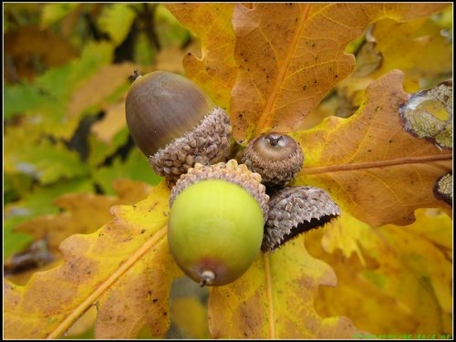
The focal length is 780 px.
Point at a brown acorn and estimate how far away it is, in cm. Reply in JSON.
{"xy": [176, 123], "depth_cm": 14.8}
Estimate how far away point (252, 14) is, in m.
0.150
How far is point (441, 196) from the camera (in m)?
0.151
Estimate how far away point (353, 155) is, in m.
0.155
